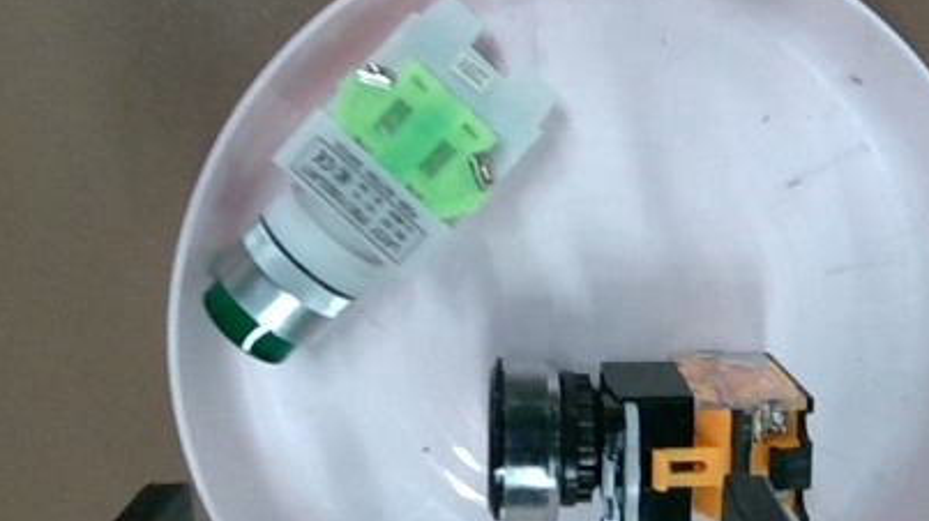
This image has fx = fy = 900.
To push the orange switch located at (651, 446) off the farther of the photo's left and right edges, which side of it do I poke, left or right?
right

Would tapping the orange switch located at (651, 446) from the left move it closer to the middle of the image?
no

